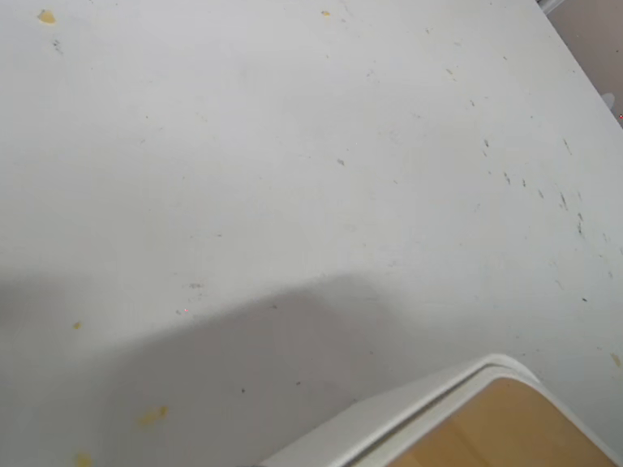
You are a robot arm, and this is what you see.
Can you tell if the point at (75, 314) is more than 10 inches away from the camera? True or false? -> False
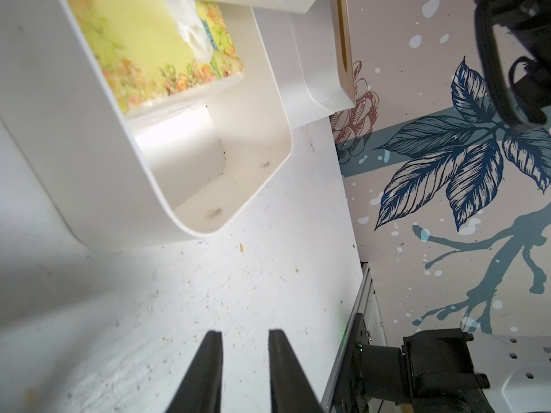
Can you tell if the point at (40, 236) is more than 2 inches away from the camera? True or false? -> True
